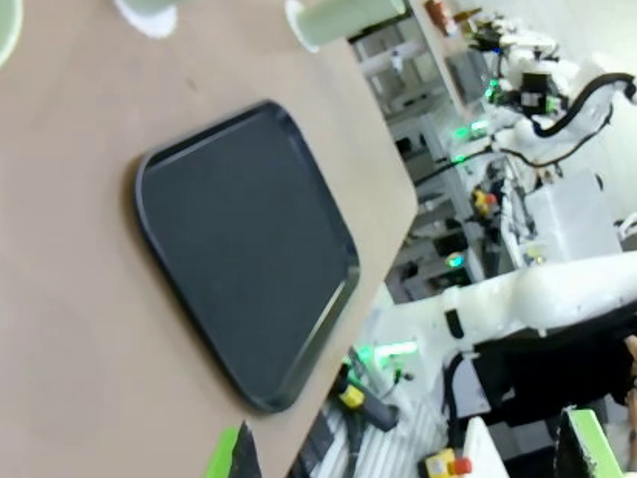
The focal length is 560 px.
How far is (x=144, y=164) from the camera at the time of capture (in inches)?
17.78

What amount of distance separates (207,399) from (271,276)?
0.564 ft

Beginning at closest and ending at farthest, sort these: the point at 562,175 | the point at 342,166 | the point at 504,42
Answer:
the point at 342,166 < the point at 504,42 < the point at 562,175

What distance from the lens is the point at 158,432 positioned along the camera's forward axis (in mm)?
387

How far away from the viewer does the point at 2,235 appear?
326 mm

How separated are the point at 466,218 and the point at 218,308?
1.966 m

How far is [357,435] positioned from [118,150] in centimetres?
65.4

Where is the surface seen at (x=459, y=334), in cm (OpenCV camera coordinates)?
(25.6, 17.5, 99.8)

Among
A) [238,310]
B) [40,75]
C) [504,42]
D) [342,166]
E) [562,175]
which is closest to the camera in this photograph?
[40,75]

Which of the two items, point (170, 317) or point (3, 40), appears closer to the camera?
point (3, 40)

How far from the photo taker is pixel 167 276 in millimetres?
449

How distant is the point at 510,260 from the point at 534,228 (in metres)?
0.326

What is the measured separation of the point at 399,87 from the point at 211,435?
9.171 feet

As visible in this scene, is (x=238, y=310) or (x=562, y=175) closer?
(x=238, y=310)

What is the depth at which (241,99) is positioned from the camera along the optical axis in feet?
2.125

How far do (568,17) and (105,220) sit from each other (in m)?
5.015

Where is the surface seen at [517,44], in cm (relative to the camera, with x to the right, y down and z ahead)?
(82.9, -83.0, 219.2)

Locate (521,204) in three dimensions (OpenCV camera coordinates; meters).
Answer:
(0.966, -0.163, 2.570)

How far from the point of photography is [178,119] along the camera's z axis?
1.733 feet

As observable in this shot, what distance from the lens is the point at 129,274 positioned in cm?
41.5

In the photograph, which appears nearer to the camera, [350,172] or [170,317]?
[170,317]

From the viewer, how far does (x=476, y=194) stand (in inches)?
93.45

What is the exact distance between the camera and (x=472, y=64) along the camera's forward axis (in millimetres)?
2280
